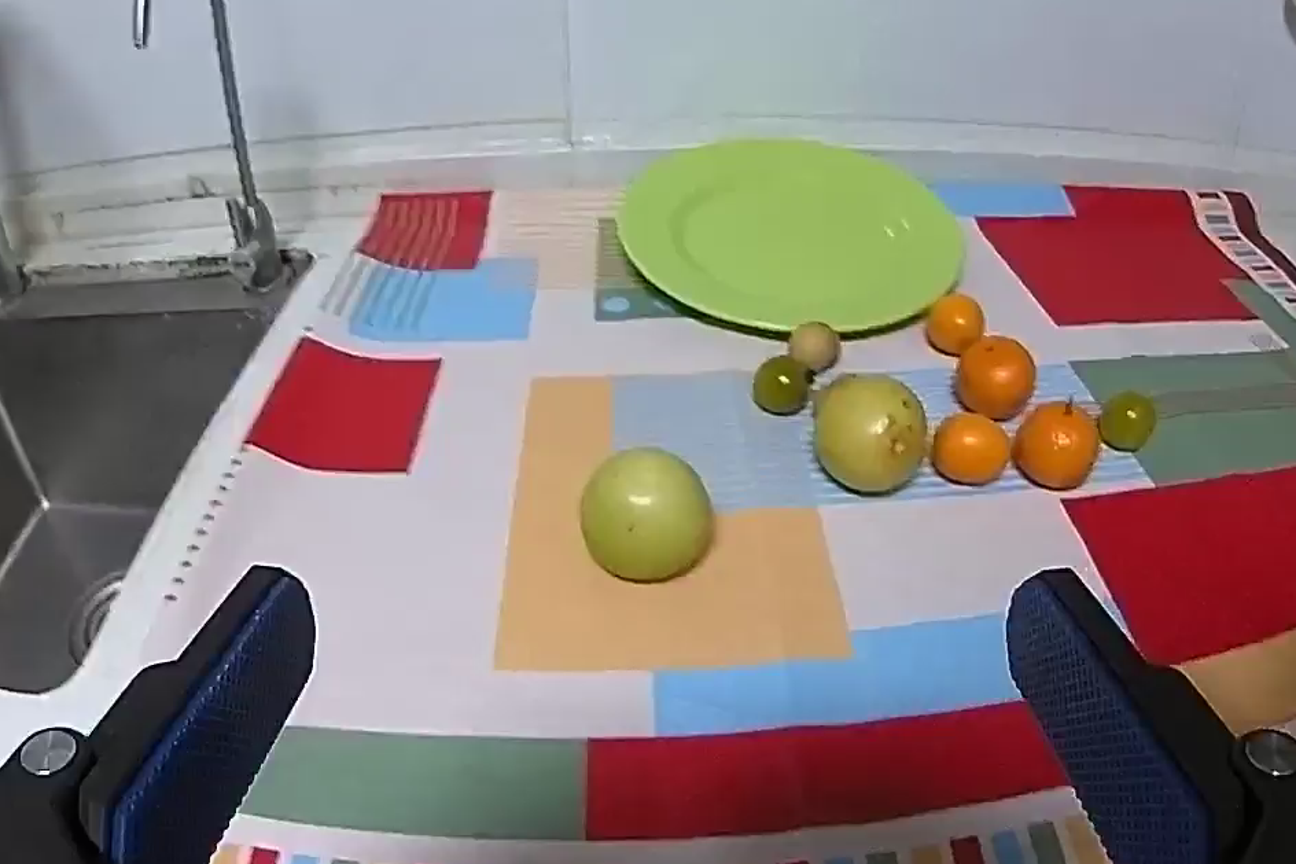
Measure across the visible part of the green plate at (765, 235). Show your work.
Real size ≈ 22.5 cm
Opposite edges: (619, 236), (961, 236)
Apparent size = 961 - 619 = 342 px
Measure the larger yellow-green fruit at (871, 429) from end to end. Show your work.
Real size ≈ 5.0 cm
Opposite edges: (871, 375), (871, 493)
Apparent size = 493 - 375 = 118 px
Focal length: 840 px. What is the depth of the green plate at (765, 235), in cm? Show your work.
Distance from the camera = focal length × real size / apparent size = 840 × 22.5 / 342 = 55.3 cm
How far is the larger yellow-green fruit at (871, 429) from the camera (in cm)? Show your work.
Distance from the camera = focal length × real size / apparent size = 840 × 5.0 / 118 = 35.6 cm
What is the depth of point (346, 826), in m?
0.22
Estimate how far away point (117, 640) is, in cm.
26.8
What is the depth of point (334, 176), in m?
0.61
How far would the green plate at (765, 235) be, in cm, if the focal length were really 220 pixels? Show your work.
Distance from the camera = focal length × real size / apparent size = 220 × 22.5 / 342 = 14.5 cm
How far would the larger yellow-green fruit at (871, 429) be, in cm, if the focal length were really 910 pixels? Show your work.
Distance from the camera = focal length × real size / apparent size = 910 × 5.0 / 118 = 38.6 cm
